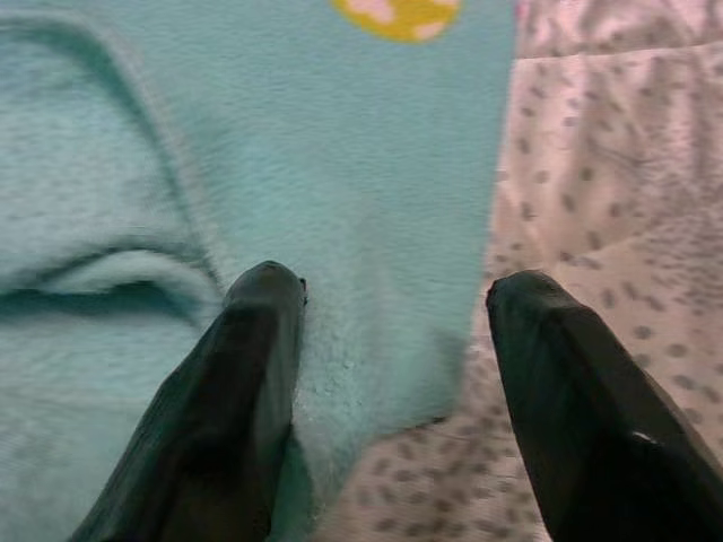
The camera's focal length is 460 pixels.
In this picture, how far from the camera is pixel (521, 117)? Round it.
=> roughly 0.19 m
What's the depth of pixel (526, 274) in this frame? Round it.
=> roughly 0.10 m
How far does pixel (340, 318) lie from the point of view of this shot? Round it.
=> roughly 0.11 m
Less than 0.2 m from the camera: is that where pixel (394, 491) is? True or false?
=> true
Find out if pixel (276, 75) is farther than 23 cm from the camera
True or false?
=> false
